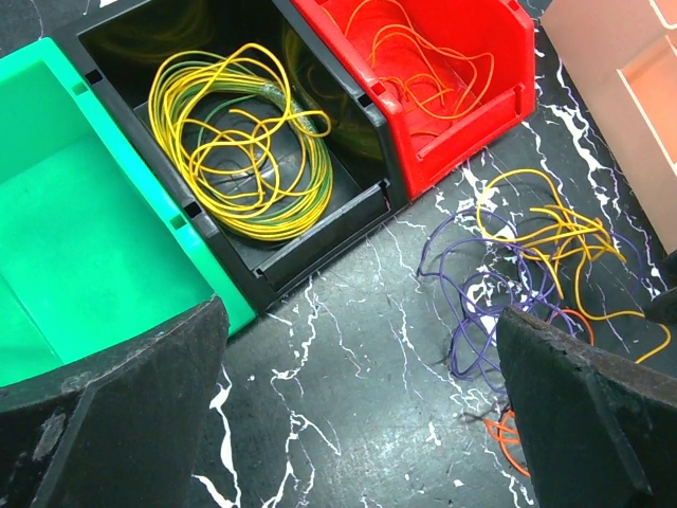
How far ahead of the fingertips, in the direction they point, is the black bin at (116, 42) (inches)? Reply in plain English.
For the fingertips to be even with the black bin at (116, 42), the arm must advance 7.0 in.
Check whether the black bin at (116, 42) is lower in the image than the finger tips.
No.
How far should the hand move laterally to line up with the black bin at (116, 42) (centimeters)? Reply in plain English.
The lateral shift required before the jaws line up with the black bin at (116, 42) is 14.0 cm left.
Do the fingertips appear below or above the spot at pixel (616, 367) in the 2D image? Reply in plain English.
In the 2D image, the fingertips are above the spot at pixel (616, 367).
